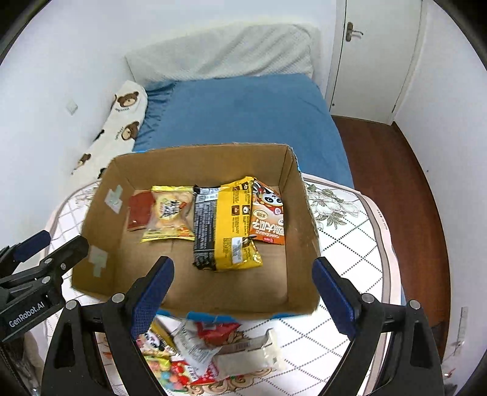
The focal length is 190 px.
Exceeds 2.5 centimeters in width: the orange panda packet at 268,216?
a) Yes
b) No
a) Yes
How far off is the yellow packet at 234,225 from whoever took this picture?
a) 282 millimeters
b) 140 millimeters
a) 282 millimeters
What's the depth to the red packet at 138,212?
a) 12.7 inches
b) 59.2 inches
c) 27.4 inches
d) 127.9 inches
a) 12.7 inches
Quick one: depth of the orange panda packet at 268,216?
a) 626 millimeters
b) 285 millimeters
b) 285 millimeters
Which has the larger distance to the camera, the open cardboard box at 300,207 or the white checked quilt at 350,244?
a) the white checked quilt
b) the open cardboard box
a) the white checked quilt
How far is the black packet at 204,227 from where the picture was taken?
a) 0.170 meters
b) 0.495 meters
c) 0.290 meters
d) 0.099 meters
c) 0.290 meters
